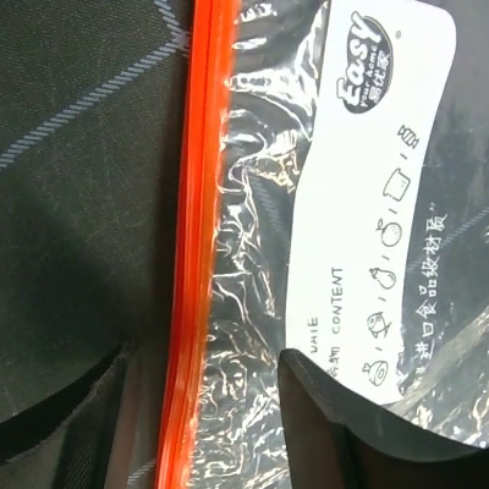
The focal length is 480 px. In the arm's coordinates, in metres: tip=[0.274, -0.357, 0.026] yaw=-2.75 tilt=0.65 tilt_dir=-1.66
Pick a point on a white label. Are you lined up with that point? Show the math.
White label: pixel (390, 49)
Going straight down, the gripper lands at: (199, 344)
Error right in the picture ~ 0.063 m
Error up in the picture ~ 0.092 m
Picture right, in the arm's axes = (cos(yaw), sin(yaw)) = (cos(-2.75), sin(-2.75)) = (-0.924, -0.382)
Picture up, in the arm's axes = (-sin(yaw), cos(yaw)) = (0.382, -0.924)
Move = error right * picture right + error up * picture up = 0.063 * (-0.924, -0.382) + 0.092 * (0.382, -0.924) = (-0.023, -0.109) m
Target = tip + move = (0.274, -0.357) + (-0.023, -0.109) = (0.251, -0.466) m
Length of the move = sqrt((-0.023)**2 + (-0.109)**2) = 0.111 m
Lined up (within 0.02 m)? 0.111 >= 0.02, so no
